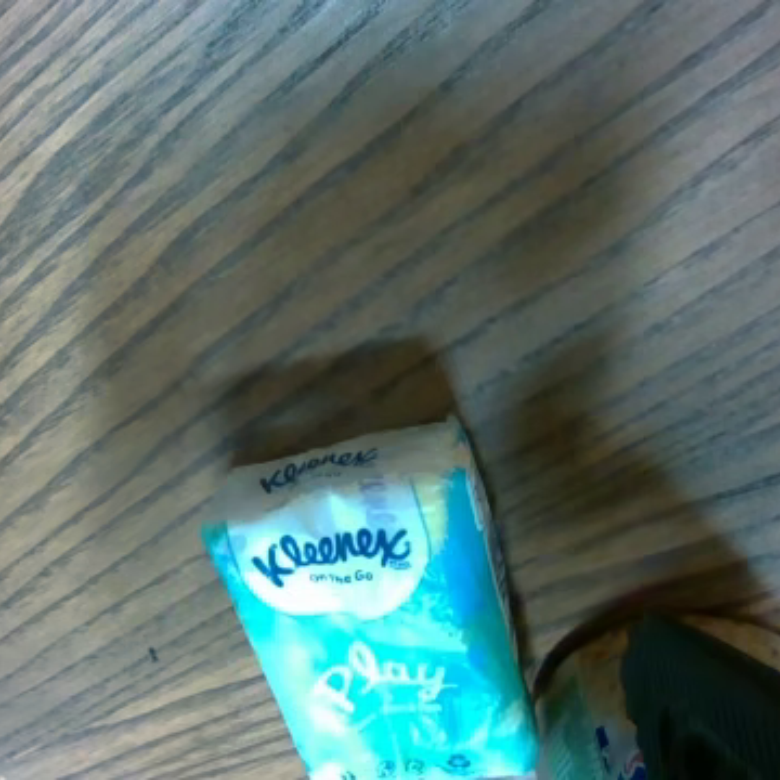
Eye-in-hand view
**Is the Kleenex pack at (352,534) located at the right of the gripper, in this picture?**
yep

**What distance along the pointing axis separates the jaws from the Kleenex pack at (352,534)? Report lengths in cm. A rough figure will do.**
Approximately 3 cm.

